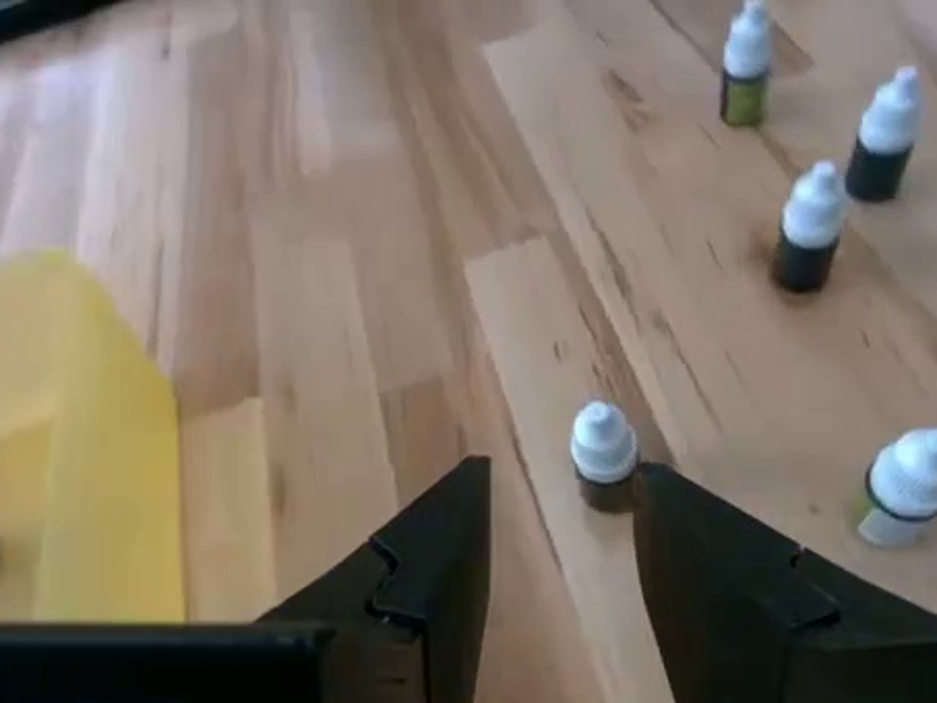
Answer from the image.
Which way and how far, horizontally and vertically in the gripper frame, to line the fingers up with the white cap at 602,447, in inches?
To center the white cap at 602,447 on the tool axis, the gripper moves 0.5 in to the right and 0.8 in down.
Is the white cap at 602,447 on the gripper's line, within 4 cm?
yes
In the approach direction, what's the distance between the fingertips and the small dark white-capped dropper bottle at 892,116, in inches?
About 5.5 in along the axis.
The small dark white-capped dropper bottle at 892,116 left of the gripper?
no
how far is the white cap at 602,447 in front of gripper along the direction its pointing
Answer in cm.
About 5.9 cm.
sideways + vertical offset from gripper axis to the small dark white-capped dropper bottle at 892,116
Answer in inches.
Go 4.5 in to the right and 2.4 in up.
